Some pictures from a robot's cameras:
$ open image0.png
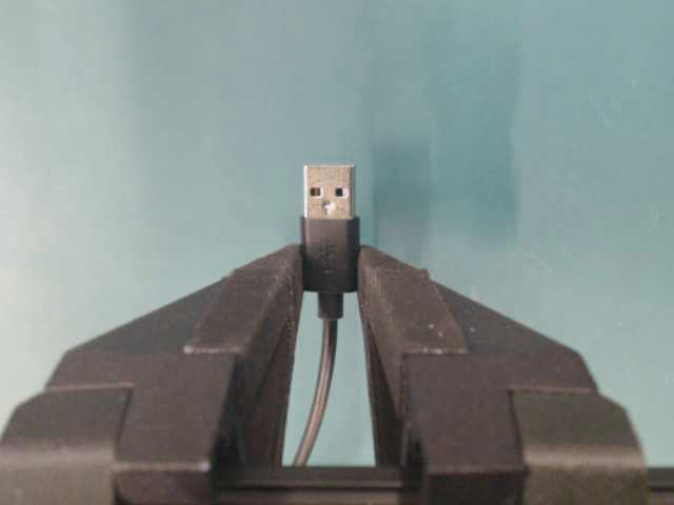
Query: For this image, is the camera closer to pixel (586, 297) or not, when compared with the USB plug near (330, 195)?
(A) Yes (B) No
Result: B
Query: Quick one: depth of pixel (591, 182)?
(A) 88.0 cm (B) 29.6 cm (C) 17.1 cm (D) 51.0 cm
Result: C
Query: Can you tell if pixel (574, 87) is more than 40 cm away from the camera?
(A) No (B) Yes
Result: A
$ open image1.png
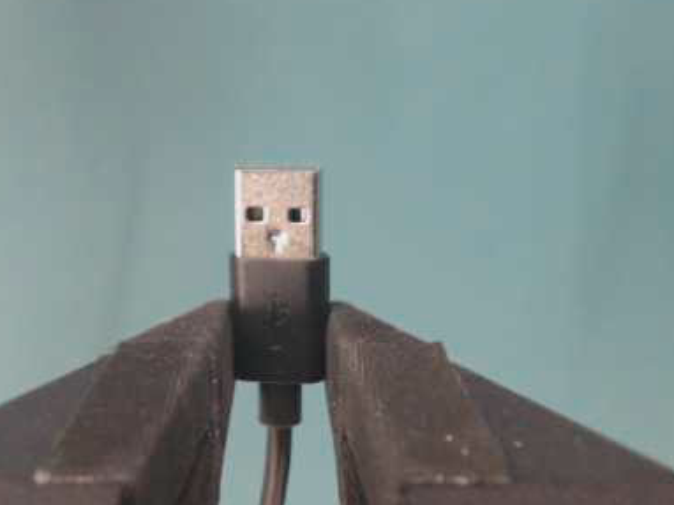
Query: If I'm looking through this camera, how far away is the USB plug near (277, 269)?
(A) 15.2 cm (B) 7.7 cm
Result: A
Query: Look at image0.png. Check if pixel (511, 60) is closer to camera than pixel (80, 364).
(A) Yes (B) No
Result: B
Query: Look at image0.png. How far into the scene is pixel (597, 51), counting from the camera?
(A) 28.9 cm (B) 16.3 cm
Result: B
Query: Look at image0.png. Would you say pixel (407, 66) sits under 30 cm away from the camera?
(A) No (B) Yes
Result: B
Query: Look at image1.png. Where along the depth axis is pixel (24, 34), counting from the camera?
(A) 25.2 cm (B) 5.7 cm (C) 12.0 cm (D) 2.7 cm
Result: A
